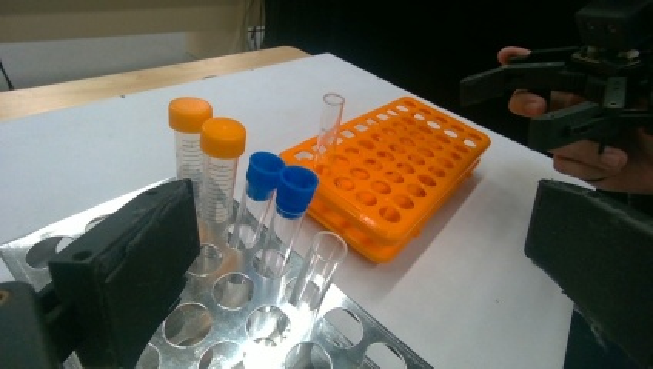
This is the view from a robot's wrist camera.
Prompt: Along the viewing direction, how far away is point column 475, row 191 in centimeters? Leave out the unit.
Response: 38.8

Prompt: Camera-to-point column 137, row 325 range in centimeters? Leave out the unit.
Response: 6.4

Prompt: I want the depth gap: how far behind point column 552, row 223 is point column 538, row 123 in centimeters? Leave out the unit.
Response: 12.6

Prompt: Is point column 495, row 152 further away from the camera than point column 439, row 177? Reply YES or NO.
Response: YES

Prompt: What's the depth to point column 17, row 146 in centimeters? Leave out the unit.
Response: 29.7

